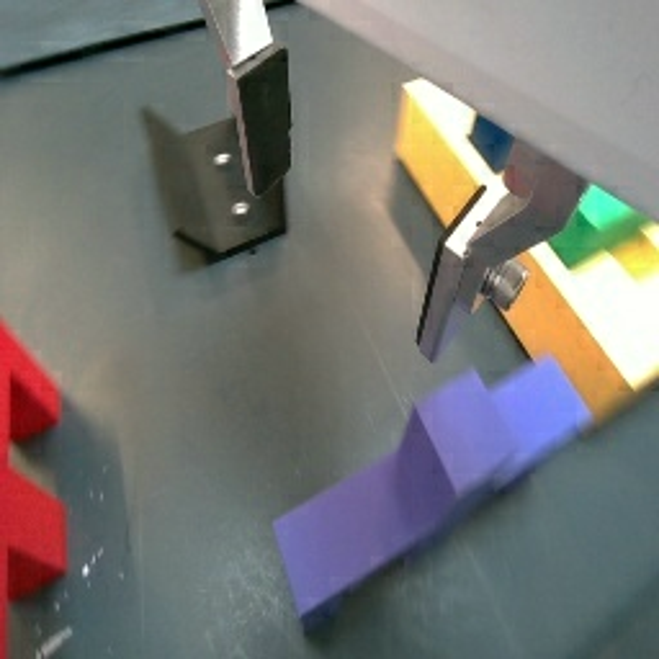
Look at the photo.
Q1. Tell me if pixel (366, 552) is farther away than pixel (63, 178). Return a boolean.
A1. False

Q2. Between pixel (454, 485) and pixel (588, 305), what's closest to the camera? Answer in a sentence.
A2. In the depth comparison of pixel (454, 485) and pixel (588, 305), the closer one is pixel (454, 485).

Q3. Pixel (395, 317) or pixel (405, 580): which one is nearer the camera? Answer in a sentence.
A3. Looking at pixel (395, 317) and pixel (405, 580), the camera sits closer to pixel (405, 580).

